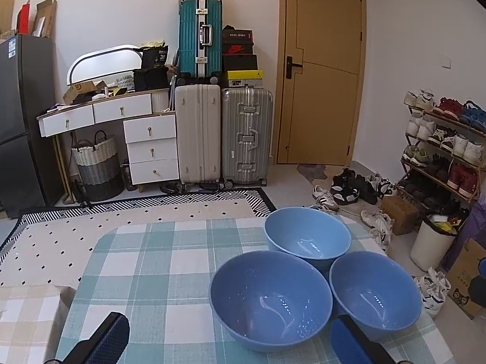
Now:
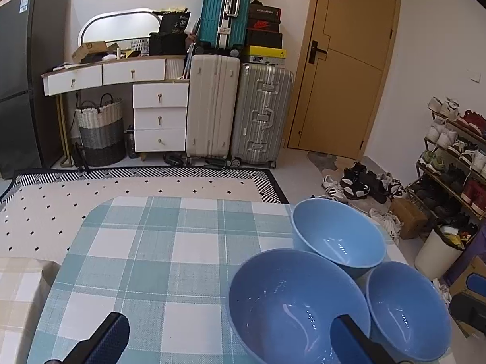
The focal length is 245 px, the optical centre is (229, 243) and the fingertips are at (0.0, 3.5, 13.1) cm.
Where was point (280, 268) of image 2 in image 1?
[253, 267]
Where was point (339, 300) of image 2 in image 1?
[307, 288]
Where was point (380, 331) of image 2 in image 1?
[343, 307]
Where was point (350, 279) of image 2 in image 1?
[314, 269]
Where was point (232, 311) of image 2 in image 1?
[215, 302]
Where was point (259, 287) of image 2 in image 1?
[237, 283]
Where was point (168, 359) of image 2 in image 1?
[170, 348]
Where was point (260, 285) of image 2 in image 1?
[238, 282]
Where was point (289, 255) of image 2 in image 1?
[258, 255]
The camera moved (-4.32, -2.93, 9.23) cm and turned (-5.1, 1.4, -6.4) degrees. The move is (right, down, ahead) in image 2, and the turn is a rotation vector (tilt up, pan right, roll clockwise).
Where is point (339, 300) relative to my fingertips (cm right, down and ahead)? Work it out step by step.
Same point in image 1: (307, 288)
Lens distortion: too large to triangulate
Depth by eye ≈ 33.2 cm
Right of the camera ≈ 16.5 cm
Down from the camera ≈ 8.4 cm
From the fingertips = (right, down, depth) − fingertips = (16.5, 8.4, 33.2) − (0.0, 3.5, 13.1) = (16.5, 4.9, 20.1) cm
Would the fingertips close on that exact spot? no
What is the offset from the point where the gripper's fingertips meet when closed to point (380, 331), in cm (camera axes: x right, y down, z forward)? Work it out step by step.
Same point in image 1: (343, 307)
Lens distortion: too large to triangulate
Depth by eye ≈ 27.1 cm
Right of the camera ≈ 20.7 cm
Down from the camera ≈ 11.9 cm
From the fingertips = (right, down, depth) − fingertips = (20.7, 11.9, 27.1) − (0.0, 3.5, 13.1) = (20.7, 8.4, 14.0) cm
Would the fingertips close on that exact spot? no
